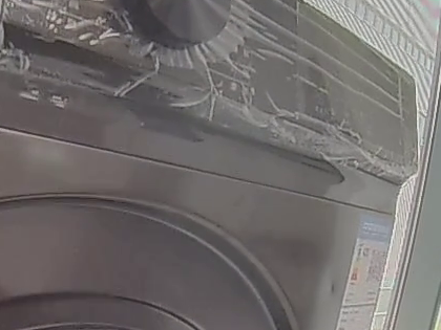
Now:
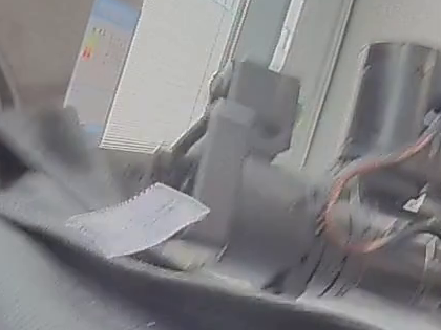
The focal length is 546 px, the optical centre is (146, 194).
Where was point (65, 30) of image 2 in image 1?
[336, 261]
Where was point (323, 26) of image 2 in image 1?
out of view
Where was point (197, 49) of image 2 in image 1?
hidden
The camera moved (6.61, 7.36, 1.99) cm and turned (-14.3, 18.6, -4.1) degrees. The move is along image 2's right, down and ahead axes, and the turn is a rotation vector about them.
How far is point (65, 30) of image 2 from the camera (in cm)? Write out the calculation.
Same point in image 1: (336, 261)
Lens distortion: too large to triangulate
Estimated depth ≈ 38.5 cm
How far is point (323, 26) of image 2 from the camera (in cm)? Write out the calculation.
Same point in image 1: out of view, so can't triangulate
Estimated depth ≈ 219.9 cm
